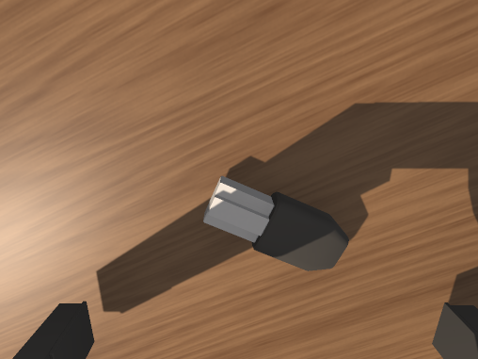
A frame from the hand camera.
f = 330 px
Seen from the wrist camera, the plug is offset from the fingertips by 0.2cm to the right.
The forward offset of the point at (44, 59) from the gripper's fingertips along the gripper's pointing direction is 0.8cm.
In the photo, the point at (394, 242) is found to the right of the gripper.
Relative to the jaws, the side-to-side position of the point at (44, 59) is 5.5cm to the left.
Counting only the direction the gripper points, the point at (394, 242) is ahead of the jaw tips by 0.8cm.
